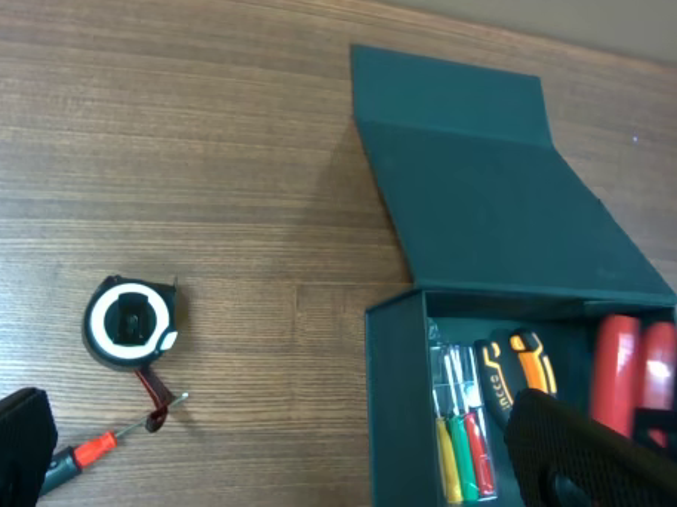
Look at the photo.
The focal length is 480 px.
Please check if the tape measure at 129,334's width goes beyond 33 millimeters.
Yes.
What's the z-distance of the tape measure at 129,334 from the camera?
From where the picture was taken, the tape measure at 129,334 is about 283 millimeters away.
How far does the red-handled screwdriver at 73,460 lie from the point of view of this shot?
The red-handled screwdriver at 73,460 has a depth from the camera of 275 millimeters.
